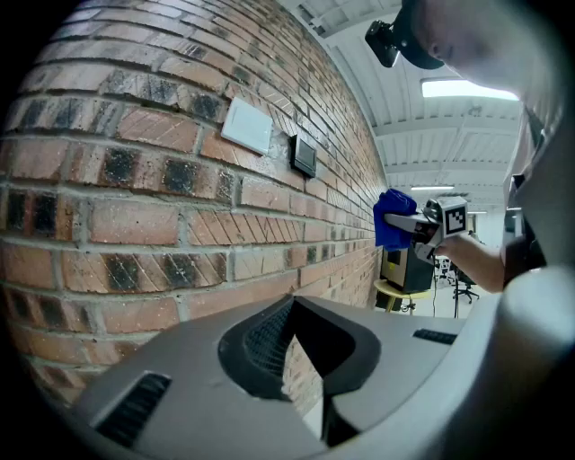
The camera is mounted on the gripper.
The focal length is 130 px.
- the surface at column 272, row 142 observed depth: 9.8 in
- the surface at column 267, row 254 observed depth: 10.0 in
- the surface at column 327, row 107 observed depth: 17.2 in
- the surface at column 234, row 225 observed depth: 8.0 in
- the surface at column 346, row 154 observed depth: 22.6 in
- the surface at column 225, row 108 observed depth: 6.6 in
